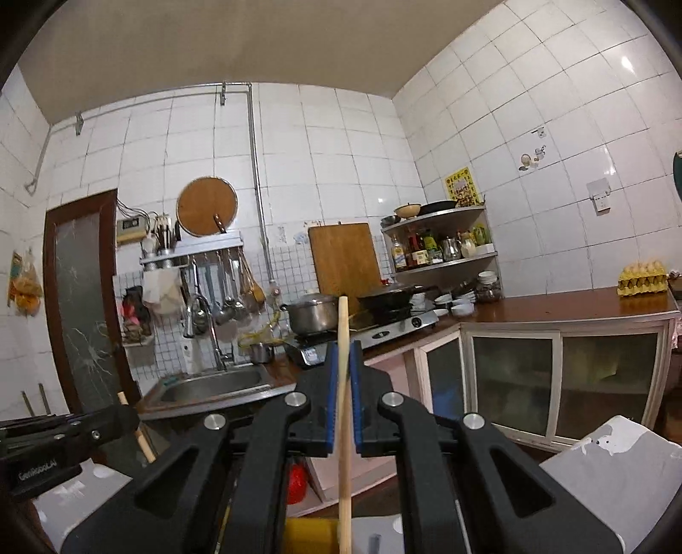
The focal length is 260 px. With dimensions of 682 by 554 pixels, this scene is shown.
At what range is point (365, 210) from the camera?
1.773 metres

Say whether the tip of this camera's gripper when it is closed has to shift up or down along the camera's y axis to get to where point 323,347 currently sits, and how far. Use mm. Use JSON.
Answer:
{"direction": "down", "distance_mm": 230}

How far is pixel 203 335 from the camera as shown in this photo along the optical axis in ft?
4.073

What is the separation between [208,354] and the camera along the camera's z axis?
4.065 feet

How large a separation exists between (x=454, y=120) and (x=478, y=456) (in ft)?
6.977

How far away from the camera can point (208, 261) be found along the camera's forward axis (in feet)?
4.135

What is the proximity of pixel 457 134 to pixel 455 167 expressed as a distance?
0.868 ft

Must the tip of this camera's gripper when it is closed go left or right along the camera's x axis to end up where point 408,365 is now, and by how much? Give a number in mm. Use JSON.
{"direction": "right", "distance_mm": 298}

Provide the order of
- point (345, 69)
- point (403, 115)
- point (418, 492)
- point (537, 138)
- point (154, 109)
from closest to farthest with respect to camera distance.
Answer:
point (418, 492) < point (537, 138) < point (154, 109) < point (345, 69) < point (403, 115)

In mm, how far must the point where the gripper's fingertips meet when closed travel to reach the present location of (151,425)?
995

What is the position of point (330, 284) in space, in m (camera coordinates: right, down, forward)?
(-0.071, 0.025, 1.568)

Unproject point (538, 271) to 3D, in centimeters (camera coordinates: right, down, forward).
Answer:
(119.6, -5.2, 127.3)

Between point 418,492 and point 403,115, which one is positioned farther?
point 403,115

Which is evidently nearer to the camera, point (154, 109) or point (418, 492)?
point (418, 492)

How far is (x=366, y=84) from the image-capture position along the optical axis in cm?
181.7

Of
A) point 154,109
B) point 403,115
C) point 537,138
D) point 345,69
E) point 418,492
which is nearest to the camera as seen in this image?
point 418,492

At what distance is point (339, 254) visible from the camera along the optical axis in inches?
63.77

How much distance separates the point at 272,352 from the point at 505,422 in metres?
1.286

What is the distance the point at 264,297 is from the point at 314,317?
0.372m

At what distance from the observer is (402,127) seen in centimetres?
207.6

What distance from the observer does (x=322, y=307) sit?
3.734 feet

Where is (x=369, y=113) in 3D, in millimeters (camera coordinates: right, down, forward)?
(236, -1433, 1933)

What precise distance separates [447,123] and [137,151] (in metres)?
2.206

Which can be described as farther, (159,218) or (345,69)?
(345,69)

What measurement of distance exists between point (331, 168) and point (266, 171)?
458 mm

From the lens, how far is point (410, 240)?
170.3cm

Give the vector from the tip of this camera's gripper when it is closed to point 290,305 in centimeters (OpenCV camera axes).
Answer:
(-23.5, 8.0, 103.5)
